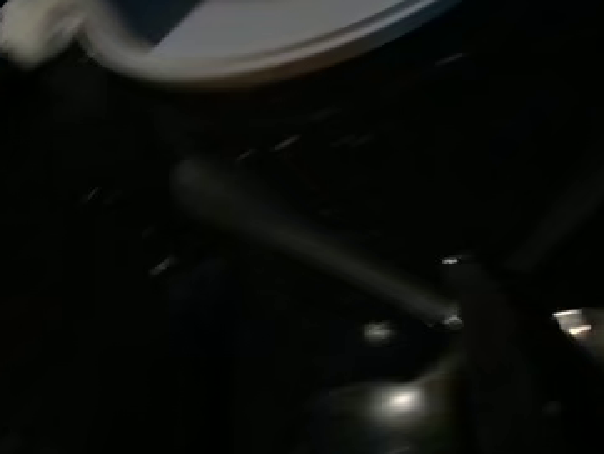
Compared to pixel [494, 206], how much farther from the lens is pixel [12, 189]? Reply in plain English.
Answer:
Pixel [12, 189] is 85mm farther back.
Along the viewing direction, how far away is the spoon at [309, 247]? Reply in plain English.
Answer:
Its depth is about 206mm.
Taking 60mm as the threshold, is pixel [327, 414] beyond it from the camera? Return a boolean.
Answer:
True
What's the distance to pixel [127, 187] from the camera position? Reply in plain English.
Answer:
The depth is 255mm.
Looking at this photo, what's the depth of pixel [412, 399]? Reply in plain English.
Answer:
It's 145mm away.
